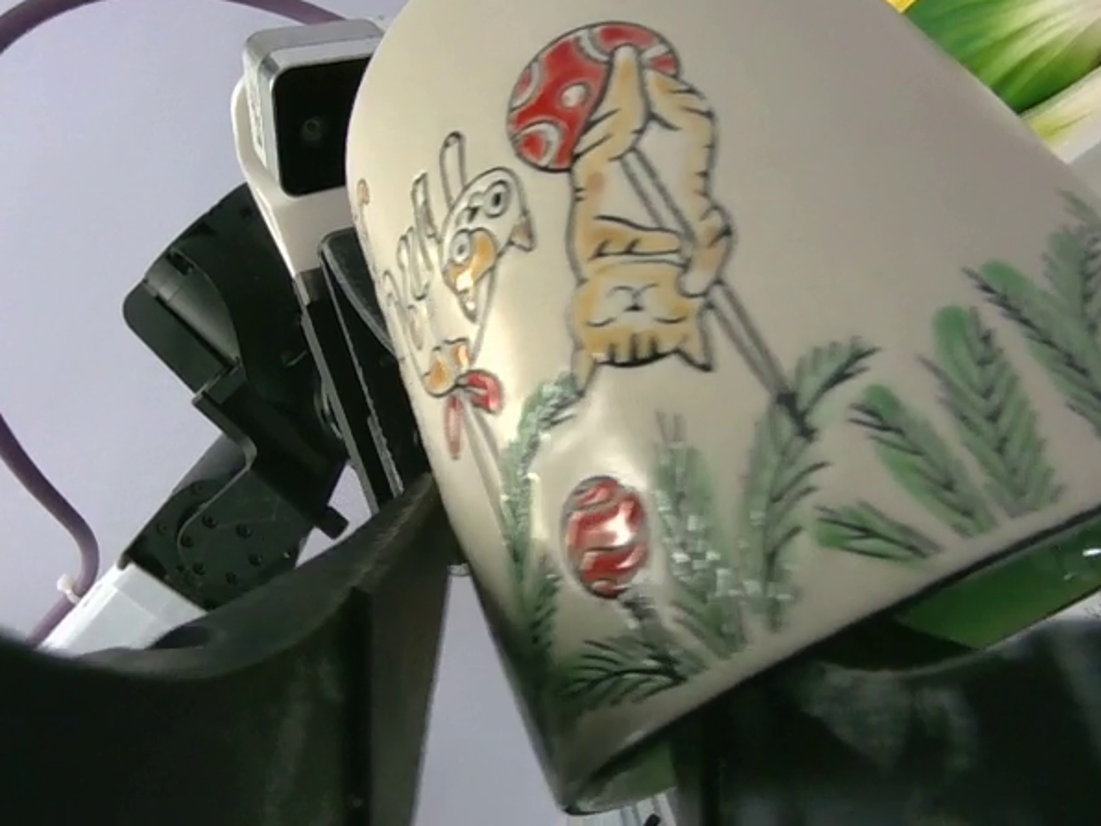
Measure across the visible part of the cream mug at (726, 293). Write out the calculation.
Physical size ≈ 8.7 cm
Opposite edges: (421, 428), (1048, 152)
Size in pixels = √((1048 − 421)² + (428 − 152)²) = 685 px
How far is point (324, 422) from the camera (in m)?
0.310
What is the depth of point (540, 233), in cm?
10.4
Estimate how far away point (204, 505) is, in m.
0.307
